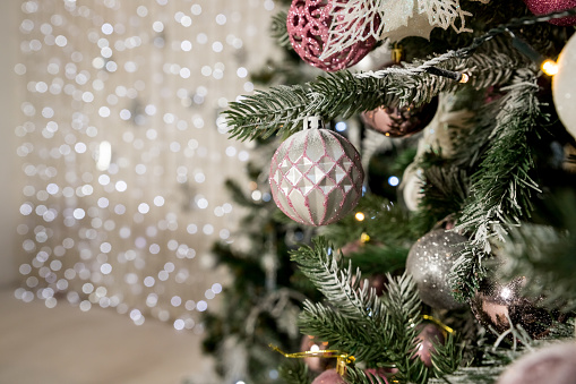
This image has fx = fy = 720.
> Between the glittery pink ornament at pixel column 316, row 176 and the gold ribbon at pixel column 324, row 353, which is at greater depth?
gold ribbon
> How wide should I open the fingers to get around the glittery pink ornament at pixel column 316, row 176 in metres? Digits only.
0.078
> distance from the silver glitter ball ornament at pixel column 435, row 267 to the fir branch at pixel column 353, row 96 in metres? Digits only.
0.175
> Give me the depth of the fir branch at pixel column 353, row 96. Measure in metres. Digits only.
0.608
> how big is the silver glitter ball ornament at pixel column 435, row 267 lengthwise
Measure in metres. Digits only.
0.071
